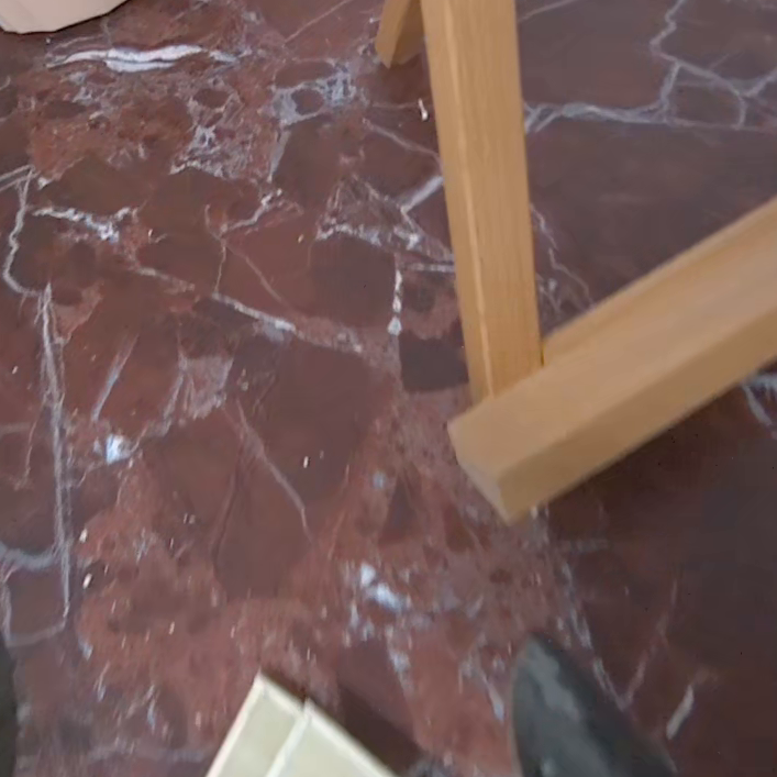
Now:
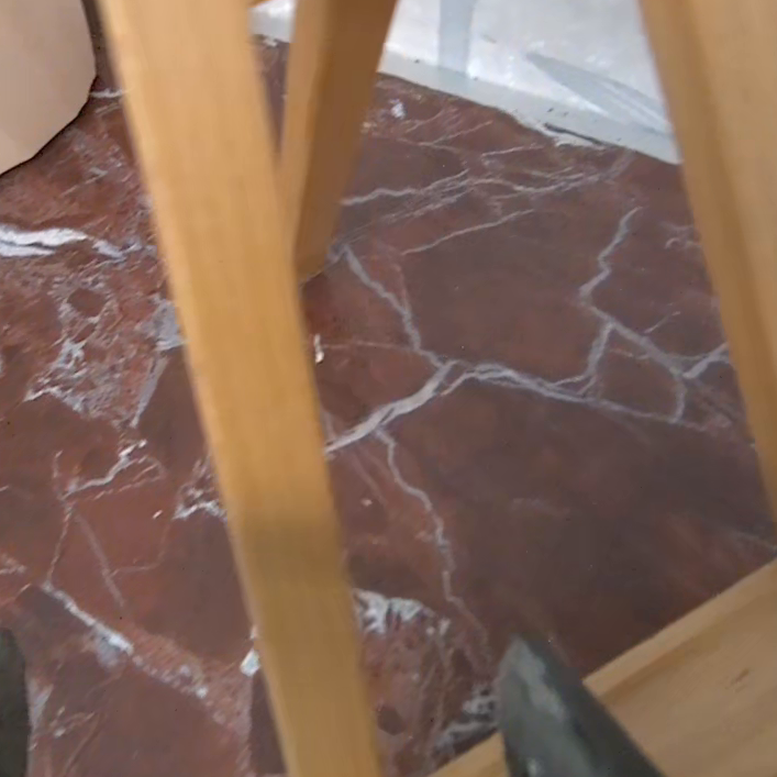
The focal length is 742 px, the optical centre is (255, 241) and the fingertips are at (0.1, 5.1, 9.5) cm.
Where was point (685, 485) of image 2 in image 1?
[748, 171]
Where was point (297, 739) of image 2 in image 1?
[485, 297]
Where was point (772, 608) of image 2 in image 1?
out of view
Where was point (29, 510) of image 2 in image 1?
[189, 248]
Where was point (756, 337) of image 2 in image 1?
out of view
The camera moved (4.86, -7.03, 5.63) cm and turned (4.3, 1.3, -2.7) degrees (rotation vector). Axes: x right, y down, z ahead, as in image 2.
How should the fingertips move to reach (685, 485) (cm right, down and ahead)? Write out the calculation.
In image 1: (748, 171)
Lens distortion: small, but non-square pixels can throw off triangulation
Depth by eye ~ 24.5 cm
Right of the camera ~ 14.2 cm
Down from the camera ~ 7.5 cm
Offset = (right, down, depth) - fingertips = (14.2, 7.5, 24.5) - (0.1, 5.1, 9.5) = (14.1, 2.4, 15.0) cm
If I closed now, would that point be between the fingertips? no
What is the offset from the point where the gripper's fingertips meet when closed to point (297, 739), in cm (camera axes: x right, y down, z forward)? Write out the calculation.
In image 1: (485, 297)
Lens distortion: small
Without the rotation = (485, 297) rotated by (-4.3, -1.3, 2.7) degrees = (464, 363)
Parallax in y = 363 - 739 = -376 px
Pixels from centre = 363 - 241 = 122 px
Depth = (focal length * move down - pixels from centre * move ahead) / parallax = (742 * (-7.03) - 122 * 5.63) / (-376) = (-5216.26 - 686.86) / (-376) = -5903.12 / (-376) = 15.7 cm
Right of the camera ~ 0.9 cm
Down from the camera ~ 9.8 cm
Offset = (right, down, depth) - fingertips = (0.9, 9.8, 15.7) - (0.1, 5.1, 9.5) = (0.8, 4.7, 6.2) cm
If I closed now, would that point be between the fingertips? no
